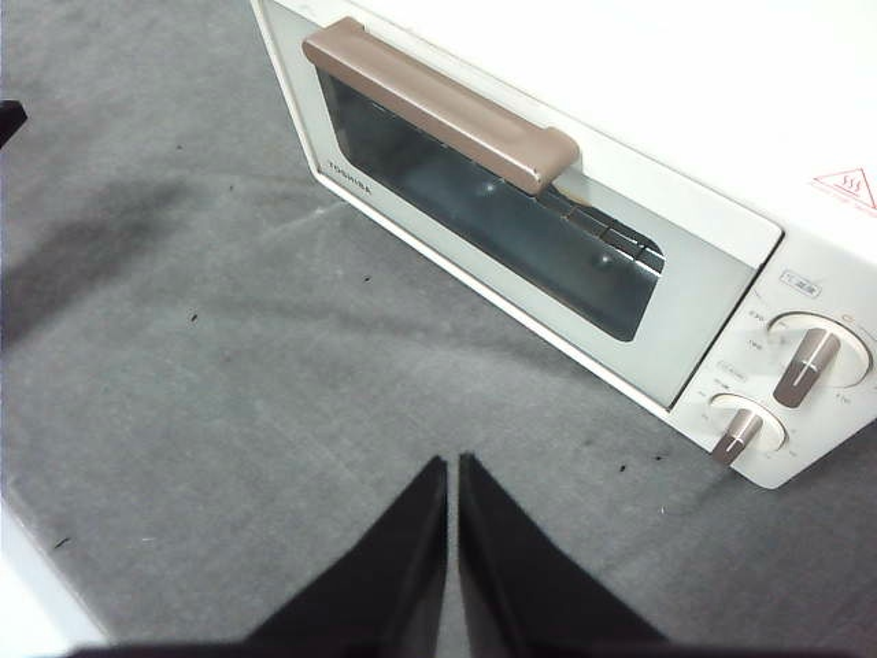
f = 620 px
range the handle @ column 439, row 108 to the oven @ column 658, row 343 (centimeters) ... 16
